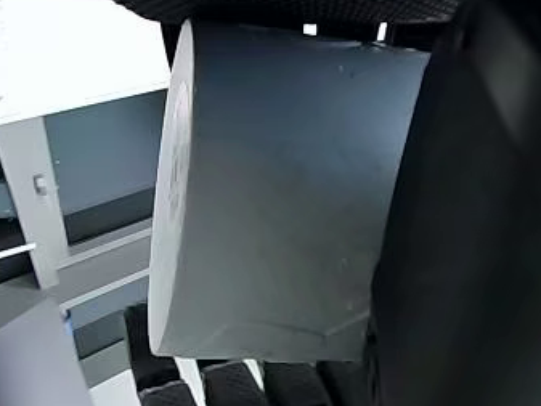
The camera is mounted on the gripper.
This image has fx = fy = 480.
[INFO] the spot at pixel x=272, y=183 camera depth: 3.0 in
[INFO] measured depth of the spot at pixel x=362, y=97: 3.0 in
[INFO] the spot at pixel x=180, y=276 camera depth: 3.3 in
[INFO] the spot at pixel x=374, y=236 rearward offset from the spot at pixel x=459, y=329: 1.0 in
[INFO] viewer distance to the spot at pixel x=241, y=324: 3.5 in
